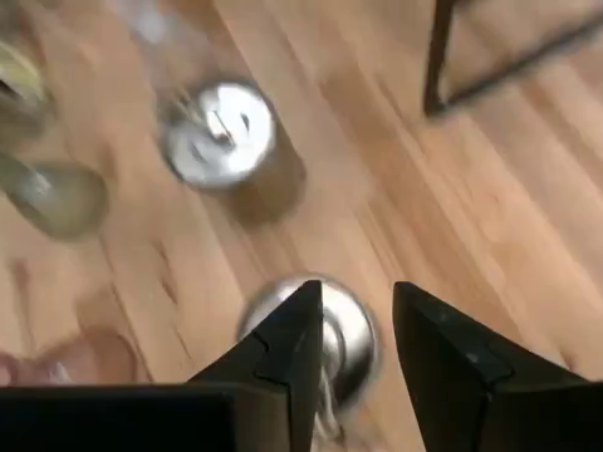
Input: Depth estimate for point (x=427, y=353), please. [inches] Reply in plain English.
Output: It's 3.1 inches away.
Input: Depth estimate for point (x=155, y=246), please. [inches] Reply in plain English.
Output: Roughly 13.6 inches.
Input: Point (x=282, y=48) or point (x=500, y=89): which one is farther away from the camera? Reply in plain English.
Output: Point (x=282, y=48) is deeper.
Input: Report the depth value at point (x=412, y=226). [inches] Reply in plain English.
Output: Somewhere near 12.0 inches.
